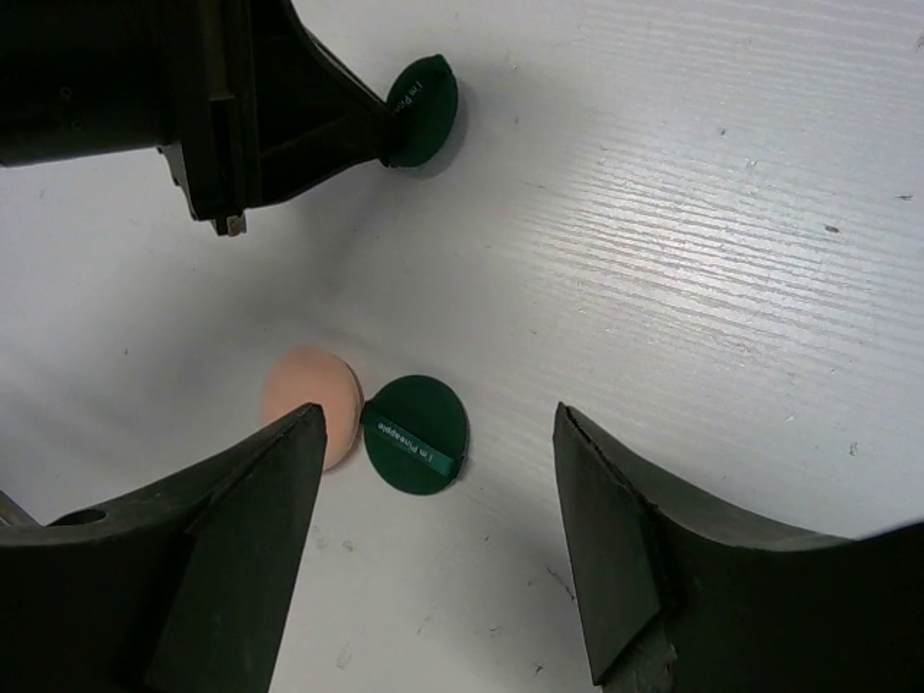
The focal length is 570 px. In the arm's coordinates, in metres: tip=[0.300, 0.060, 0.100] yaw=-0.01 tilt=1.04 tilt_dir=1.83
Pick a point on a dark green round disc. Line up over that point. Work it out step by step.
Dark green round disc: pixel (415, 422)
Spot straight below the gripper: (537, 414)
Error right in the picture: about -0.055 m
Error up in the picture: about -0.005 m
Picture right, in the arm's axes = (cos(yaw), sin(yaw)) = (cos(-0.01), sin(-0.01)) = (1.000, -0.010)
Picture up, in the arm's axes = (-sin(yaw), cos(yaw)) = (0.010, 1.000)
Move = error right * picture right + error up * picture up = -0.055 * (1.000, -0.010) + (-0.005) * (0.010, 1.000) = (-0.055, -0.004) m
Target = tip + move = (0.300, 0.060) + (-0.055, -0.004) = (0.245, 0.056) m
Length of the move = sqrt((-0.055)^2 + (-0.004)^2) = 0.055 m
Lined up to begin with (within 0.02 m)? 0.055 >= 0.02, so no
